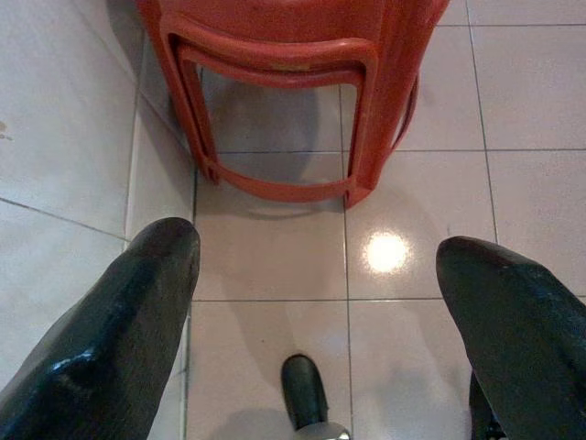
The surface at x=463, y=139 sits 732 millimetres from the camera.
The camera sees the surface at x=304, y=217 at a depth of 714 millimetres.
Measured in 3D, the distance from the surface at x=304, y=217 to the surface at x=20, y=335 is 498 millimetres.
When the surface at x=504, y=425 and the surface at x=102, y=221 are compared by distance to the camera, the closer is the surface at x=504, y=425.
distance from the surface at x=102, y=221 to the surface at x=374, y=222 is roughly 471 millimetres
Between the surface at x=20, y=335 and the surface at x=216, y=314, the object deeper in the scene is the surface at x=216, y=314.
